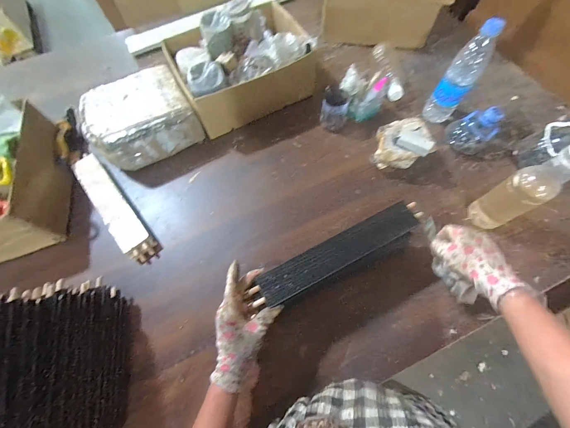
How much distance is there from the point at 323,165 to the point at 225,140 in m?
0.253

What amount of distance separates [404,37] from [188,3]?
78.6 cm

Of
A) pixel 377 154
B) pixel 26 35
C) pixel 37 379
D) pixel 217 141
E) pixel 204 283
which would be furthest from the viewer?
pixel 26 35

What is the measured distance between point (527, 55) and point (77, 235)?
82.53 inches

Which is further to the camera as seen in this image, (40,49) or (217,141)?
(40,49)

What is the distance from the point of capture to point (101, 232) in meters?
0.524

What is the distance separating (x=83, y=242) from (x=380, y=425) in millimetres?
681

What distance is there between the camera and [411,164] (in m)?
0.567

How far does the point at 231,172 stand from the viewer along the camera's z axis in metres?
0.585

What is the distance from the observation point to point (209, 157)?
0.603 metres

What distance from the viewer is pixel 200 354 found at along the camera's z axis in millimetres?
444

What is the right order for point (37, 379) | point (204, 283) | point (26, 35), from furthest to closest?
point (26, 35)
point (204, 283)
point (37, 379)

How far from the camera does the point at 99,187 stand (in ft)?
1.797

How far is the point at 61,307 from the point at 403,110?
2.671 feet

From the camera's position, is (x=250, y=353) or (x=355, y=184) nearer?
(x=250, y=353)

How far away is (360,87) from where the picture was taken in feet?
1.842

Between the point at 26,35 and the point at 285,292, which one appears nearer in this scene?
the point at 285,292

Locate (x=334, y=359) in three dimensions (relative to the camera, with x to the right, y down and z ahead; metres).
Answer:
(0.086, 0.252, 0.433)

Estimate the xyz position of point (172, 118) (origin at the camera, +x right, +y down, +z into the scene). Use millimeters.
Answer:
(-241, -203, 533)

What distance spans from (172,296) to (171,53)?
55.1 cm

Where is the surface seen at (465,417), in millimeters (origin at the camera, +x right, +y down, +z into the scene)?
(719, 809, 994)

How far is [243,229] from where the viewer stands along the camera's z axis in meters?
0.530

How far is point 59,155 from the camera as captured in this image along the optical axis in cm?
56.6
